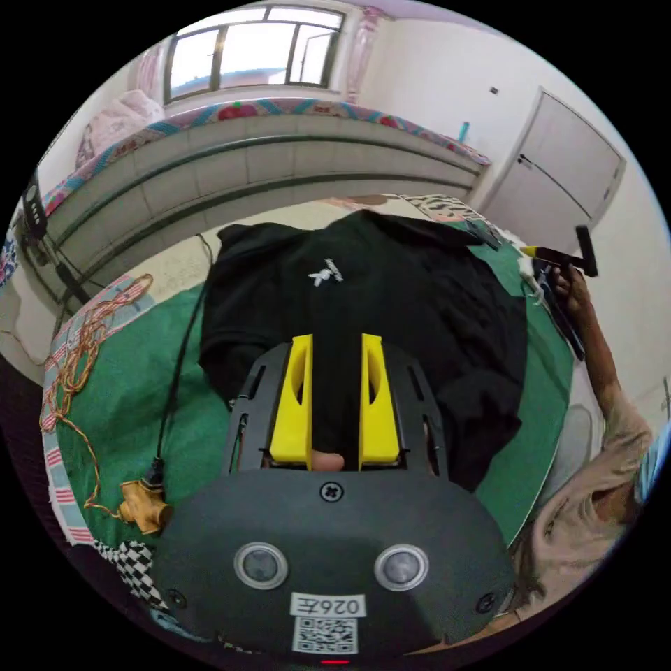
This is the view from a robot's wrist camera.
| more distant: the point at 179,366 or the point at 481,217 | the point at 481,217 |
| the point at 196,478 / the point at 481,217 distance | 154.6cm |
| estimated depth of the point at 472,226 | 69.3cm |
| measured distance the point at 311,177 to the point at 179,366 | 118.0cm |
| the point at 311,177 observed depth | 89.7cm |
